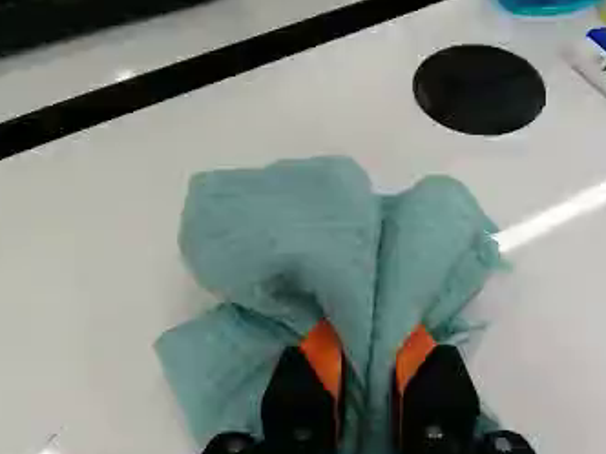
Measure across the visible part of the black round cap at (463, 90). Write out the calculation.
Actual size ≈ 9.0 cm
Endpoints: (413, 90), (544, 90)
Size in the image = 544 - 413 = 131 px
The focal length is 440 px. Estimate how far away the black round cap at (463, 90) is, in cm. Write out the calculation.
Depth = focal length × actual size / size in the image = 440 × 9.0 / 131 = 30.2 cm
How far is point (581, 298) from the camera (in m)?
0.23
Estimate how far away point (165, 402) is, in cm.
20.1
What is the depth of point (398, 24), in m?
0.34
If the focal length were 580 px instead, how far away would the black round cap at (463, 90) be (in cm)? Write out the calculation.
Depth = focal length × actual size / size in the image = 580 × 9.0 / 131 = 39.8 cm
